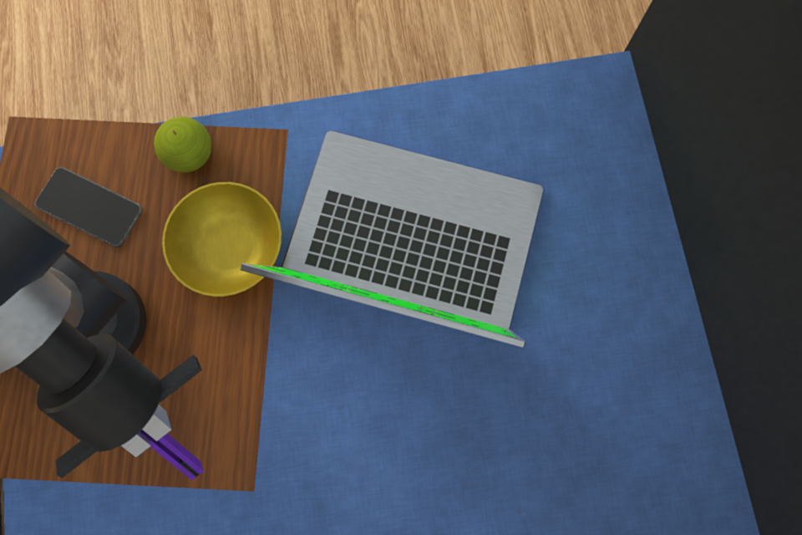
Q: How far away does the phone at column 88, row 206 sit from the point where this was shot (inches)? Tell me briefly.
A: 41.0 inches or so.
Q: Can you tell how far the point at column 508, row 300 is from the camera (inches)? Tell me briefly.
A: Its depth is about 39.6 inches.
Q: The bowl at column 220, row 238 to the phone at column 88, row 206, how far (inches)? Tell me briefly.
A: Around 7.6 inches, point to point.
